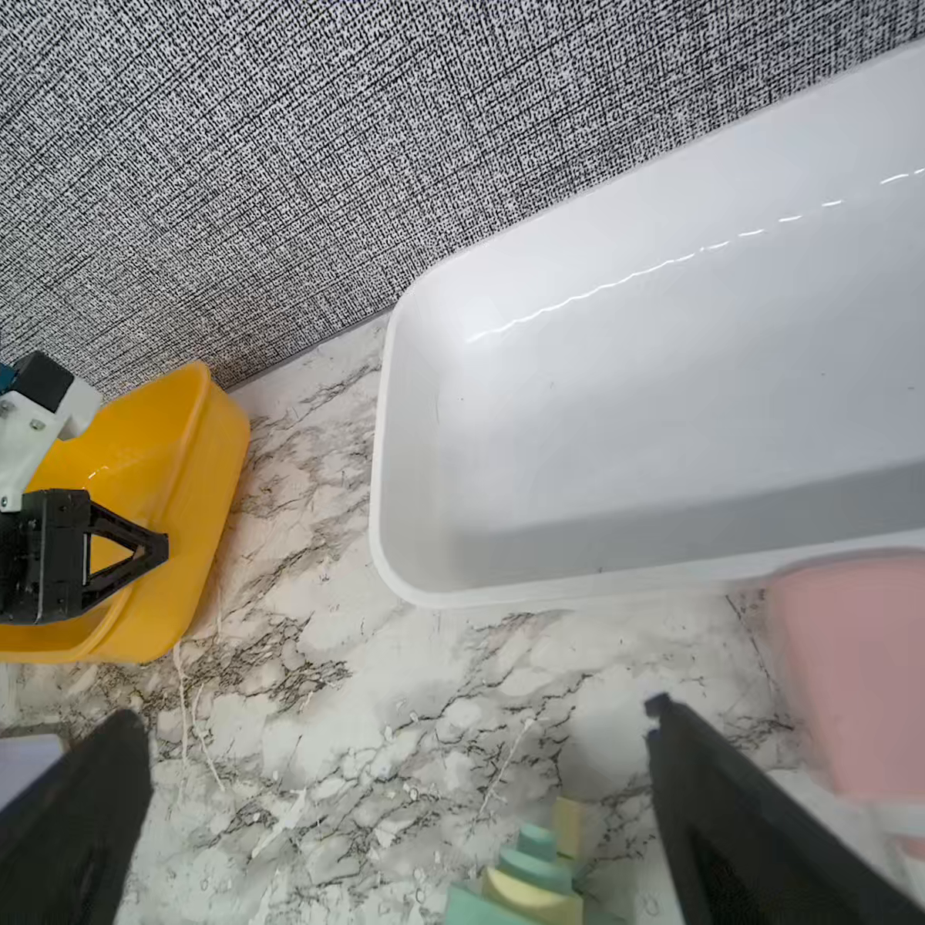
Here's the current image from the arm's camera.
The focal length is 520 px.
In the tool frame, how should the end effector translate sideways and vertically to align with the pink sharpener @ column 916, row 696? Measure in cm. right 15 centimetres, down 4 centimetres
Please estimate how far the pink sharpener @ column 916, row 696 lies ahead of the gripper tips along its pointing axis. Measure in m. 0.04 metres
